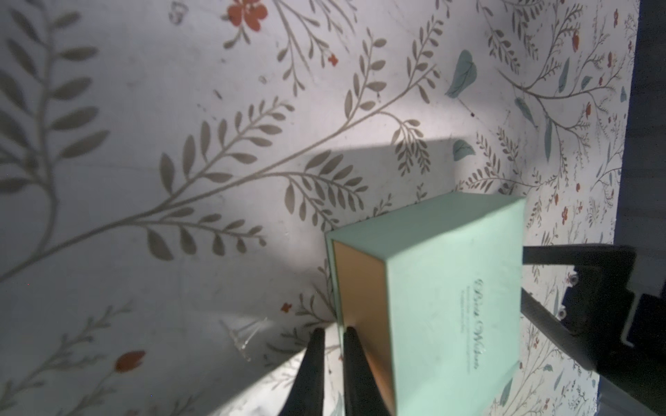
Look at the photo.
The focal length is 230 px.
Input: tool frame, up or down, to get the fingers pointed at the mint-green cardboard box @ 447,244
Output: In the tool frame, pointing straight at the mint-green cardboard box @ 447,244 requires the gripper to move up.
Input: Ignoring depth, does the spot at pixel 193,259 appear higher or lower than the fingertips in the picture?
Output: In the picture, the spot at pixel 193,259 appears higher than the fingertips.
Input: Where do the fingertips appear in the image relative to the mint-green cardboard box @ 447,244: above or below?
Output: In the image, the fingertips are below the mint-green cardboard box @ 447,244.
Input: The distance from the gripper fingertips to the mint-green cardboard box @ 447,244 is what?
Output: Measured from the fingertips, the mint-green cardboard box @ 447,244 is 5.7 cm away.
